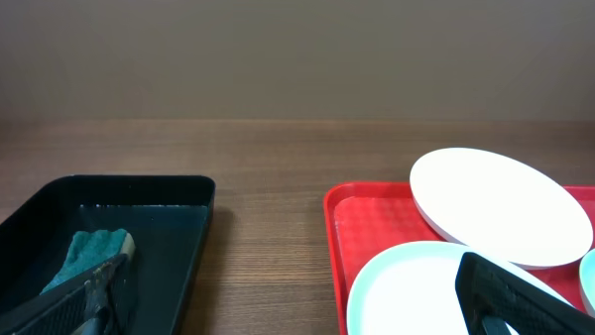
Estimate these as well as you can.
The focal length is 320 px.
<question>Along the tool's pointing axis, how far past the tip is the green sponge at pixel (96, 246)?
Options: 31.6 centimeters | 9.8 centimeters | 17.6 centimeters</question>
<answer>17.6 centimeters</answer>
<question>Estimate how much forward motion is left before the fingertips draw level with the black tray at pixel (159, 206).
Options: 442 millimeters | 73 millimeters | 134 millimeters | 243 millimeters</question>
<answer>243 millimeters</answer>
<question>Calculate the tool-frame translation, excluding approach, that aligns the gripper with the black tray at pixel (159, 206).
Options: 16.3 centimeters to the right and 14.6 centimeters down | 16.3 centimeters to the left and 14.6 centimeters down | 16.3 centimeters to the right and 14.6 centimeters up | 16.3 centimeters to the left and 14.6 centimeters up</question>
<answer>16.3 centimeters to the left and 14.6 centimeters down</answer>
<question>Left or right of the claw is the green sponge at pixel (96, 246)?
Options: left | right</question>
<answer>left</answer>
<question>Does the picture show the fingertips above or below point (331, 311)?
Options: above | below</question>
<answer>above</answer>
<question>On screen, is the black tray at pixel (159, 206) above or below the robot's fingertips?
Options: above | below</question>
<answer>above</answer>
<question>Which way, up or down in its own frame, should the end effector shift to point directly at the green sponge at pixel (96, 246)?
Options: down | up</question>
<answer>down</answer>
